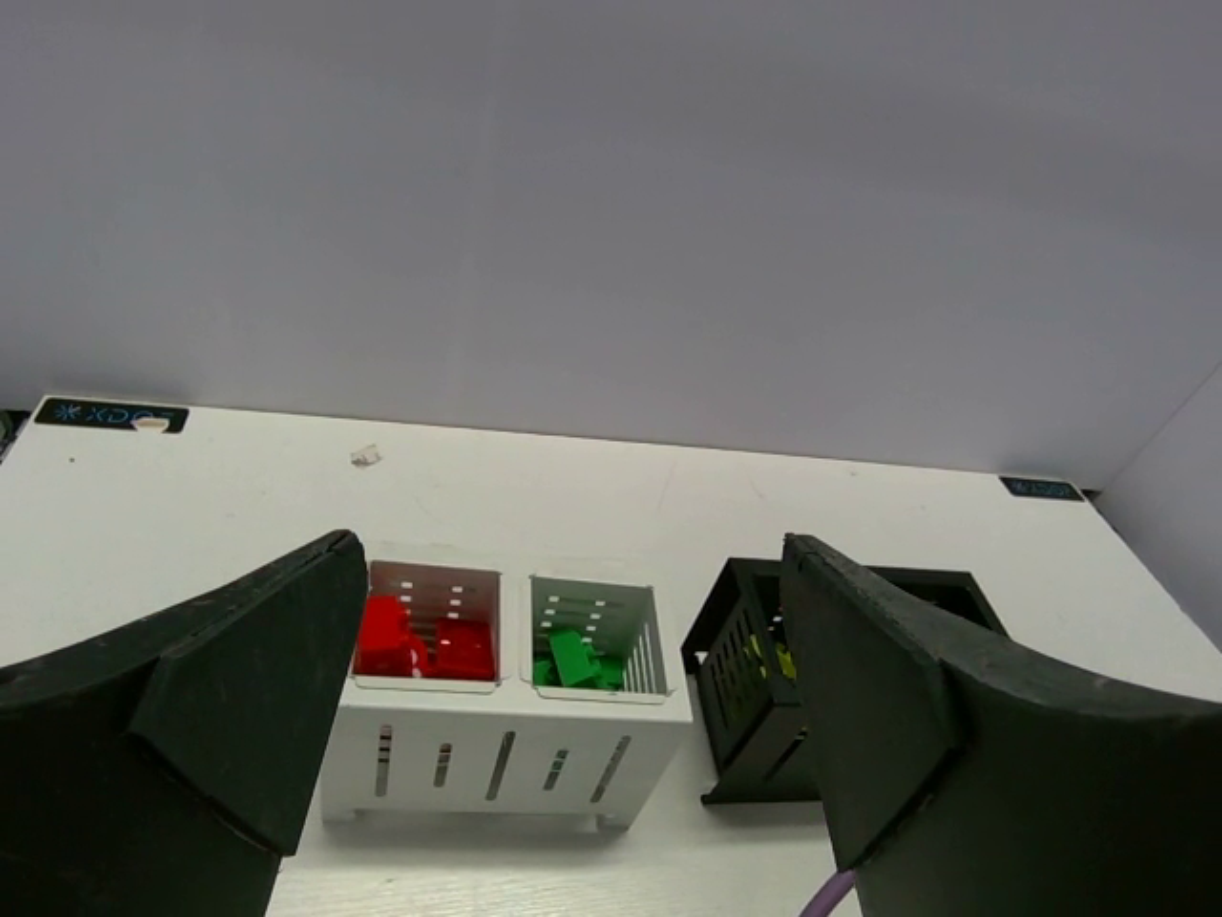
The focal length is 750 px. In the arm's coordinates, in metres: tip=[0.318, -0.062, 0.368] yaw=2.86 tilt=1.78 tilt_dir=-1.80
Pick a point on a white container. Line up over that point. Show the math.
White container: at (501, 755)
Where the gripper would land: below the image
Error right in the image ≈ 0.018 m
Error up in the image ≈ 0.109 m
Image right, in the arm's axes = (cos(yaw), sin(yaw)) = (cos(2.86), sin(2.86)) = (-0.961, 0.278)
Image up, in the arm's axes = (-sin(yaw), cos(yaw)) = (-0.278, -0.961)
Move = error right × image right + error up × image up = 0.018 × (-0.961, 0.278) + 0.109 × (-0.278, -0.961) = (-0.048, -0.100) m
Target = tip + move = (0.318, -0.062) + (-0.048, -0.100) = (0.270, -0.162) m
Distance to move = √((-0.048)² + (-0.100)²) = 0.111 m
Already lined up (within 0.02 m)? 0.111 ≥ 0.02, so no
